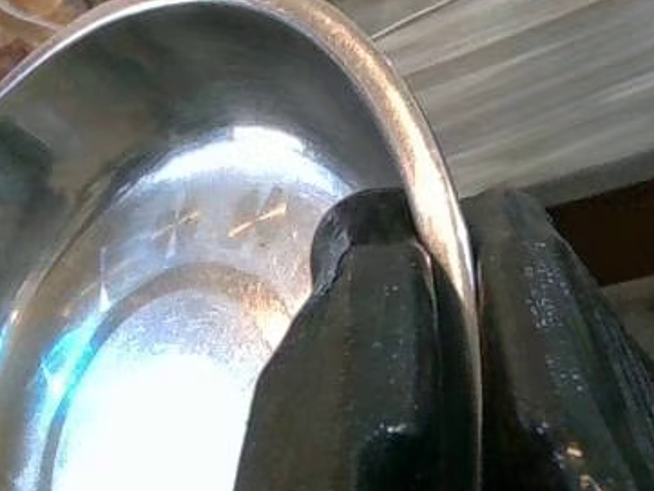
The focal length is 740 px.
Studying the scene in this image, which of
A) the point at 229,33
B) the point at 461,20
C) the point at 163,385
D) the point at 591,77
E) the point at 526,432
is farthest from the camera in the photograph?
the point at 461,20

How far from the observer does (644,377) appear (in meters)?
0.07

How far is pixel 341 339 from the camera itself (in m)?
0.07

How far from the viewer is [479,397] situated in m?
0.07

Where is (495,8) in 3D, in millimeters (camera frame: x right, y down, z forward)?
(131, -185, 555)

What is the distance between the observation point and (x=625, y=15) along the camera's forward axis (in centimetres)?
43.4

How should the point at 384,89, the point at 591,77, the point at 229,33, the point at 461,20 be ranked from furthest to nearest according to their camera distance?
the point at 461,20
the point at 591,77
the point at 229,33
the point at 384,89

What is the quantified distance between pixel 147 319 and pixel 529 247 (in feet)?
0.37

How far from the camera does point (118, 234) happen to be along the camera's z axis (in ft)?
0.60

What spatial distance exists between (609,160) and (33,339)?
23.3 centimetres

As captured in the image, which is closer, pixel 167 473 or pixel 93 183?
pixel 167 473

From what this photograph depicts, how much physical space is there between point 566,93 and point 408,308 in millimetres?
340

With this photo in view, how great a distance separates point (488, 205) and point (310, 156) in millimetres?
63

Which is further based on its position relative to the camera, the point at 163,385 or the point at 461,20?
the point at 461,20

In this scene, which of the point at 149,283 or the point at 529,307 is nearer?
the point at 529,307

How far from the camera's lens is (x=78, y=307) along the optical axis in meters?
0.19

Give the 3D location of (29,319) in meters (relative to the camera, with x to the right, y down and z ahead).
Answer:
(-0.072, 0.018, 0.191)

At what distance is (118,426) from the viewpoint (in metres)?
0.17

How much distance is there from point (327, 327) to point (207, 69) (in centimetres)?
9.4

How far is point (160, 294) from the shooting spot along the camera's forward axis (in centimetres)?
17.2

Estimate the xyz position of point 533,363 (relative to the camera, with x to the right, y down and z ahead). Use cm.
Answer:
(1.8, 1.0, 6.4)

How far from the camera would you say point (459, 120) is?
0.40 m
